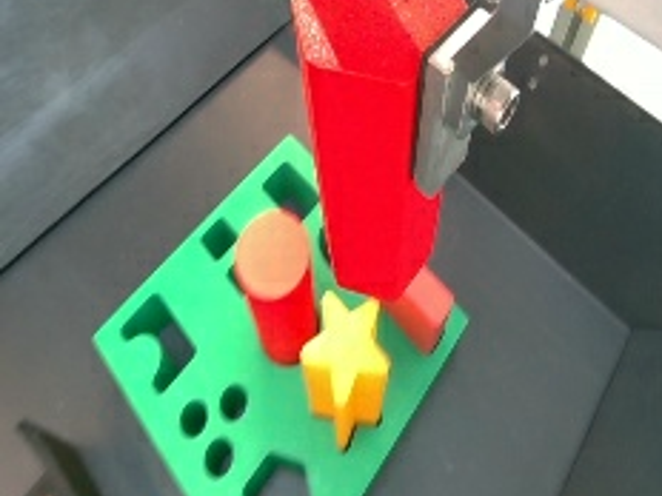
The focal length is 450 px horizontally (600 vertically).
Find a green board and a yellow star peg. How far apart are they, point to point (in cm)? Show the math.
Green board: pixel (201, 366), depth ≈ 36.6 cm
Yellow star peg: pixel (346, 369), depth ≈ 26.9 cm
Offset across the image ≈ 12.6 cm
Depth offset = 36.6 − 26.9 = 9.7 cm
Distance = √(offset across the image² + depth offset²) = √(12.6² + 9.7²) = 15.9 cm
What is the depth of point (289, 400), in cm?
35.7
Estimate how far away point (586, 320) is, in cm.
44.3
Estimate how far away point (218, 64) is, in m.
0.560
